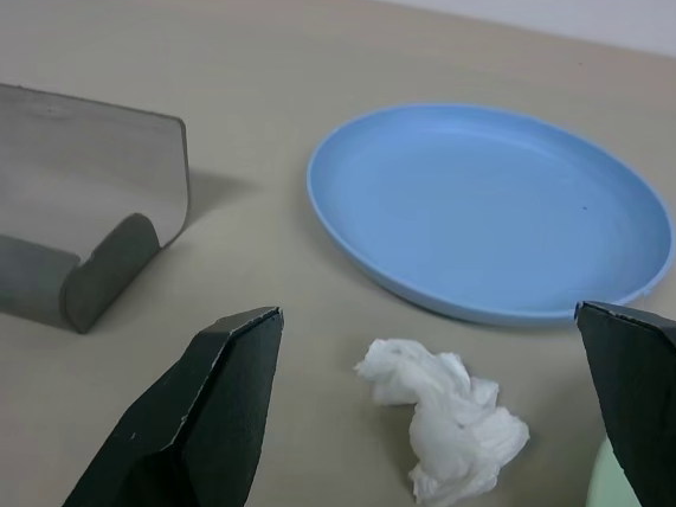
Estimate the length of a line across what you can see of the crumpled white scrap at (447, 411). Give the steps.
Real span ≈ 5.1 cm
Endpoints: (414, 341), (485, 492)
Span in the image = √((485 - 414)² + (492 - 341)²) = 167 px
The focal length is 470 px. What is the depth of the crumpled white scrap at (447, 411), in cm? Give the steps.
Depth = focal length × real span / span in the image = 470 × 5.1 / 167 = 14.4 cm
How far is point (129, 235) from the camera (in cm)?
19.9
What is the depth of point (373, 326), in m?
0.198
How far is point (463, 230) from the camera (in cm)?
25.2
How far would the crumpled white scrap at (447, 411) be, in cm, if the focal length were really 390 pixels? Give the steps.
Depth = focal length × real span / span in the image = 390 × 5.1 / 167 = 11.9 cm
